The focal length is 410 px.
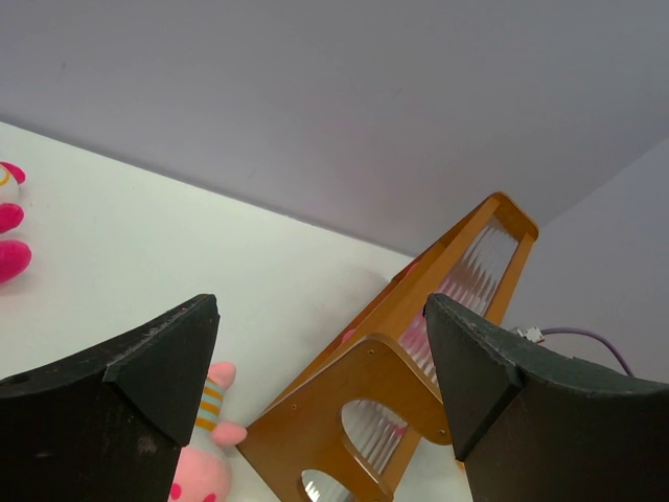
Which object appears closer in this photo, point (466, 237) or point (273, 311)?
point (466, 237)

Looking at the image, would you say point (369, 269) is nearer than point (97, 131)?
No

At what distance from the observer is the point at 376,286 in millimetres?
854

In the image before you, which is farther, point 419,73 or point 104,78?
point 419,73

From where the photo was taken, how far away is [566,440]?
62mm

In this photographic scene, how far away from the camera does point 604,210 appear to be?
2.831 ft

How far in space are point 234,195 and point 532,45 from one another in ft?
1.810

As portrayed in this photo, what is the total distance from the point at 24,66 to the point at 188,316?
617mm

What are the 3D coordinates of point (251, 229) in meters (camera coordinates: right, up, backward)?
(-0.156, 0.050, -0.744)

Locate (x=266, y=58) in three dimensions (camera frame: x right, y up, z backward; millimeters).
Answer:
(-101, 280, -572)

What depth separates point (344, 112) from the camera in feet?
2.170

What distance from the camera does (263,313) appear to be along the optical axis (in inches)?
25.73

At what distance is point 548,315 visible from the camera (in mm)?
909

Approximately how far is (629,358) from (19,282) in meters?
0.979

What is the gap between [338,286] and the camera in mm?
788

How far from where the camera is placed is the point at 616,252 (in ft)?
2.701

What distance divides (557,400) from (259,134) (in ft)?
2.189

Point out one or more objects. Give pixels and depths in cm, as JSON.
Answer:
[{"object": "shelf", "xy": [366, 365], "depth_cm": 34.3}]
